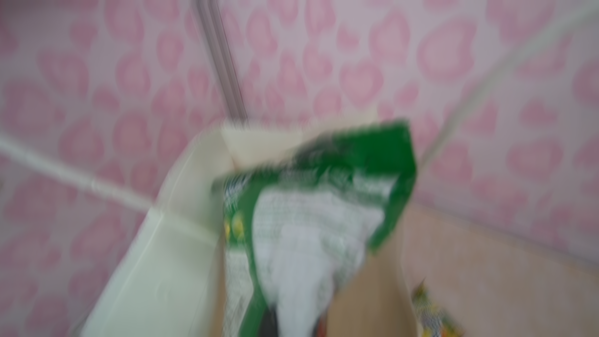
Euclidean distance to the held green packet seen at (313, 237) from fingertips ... 4.0 cm
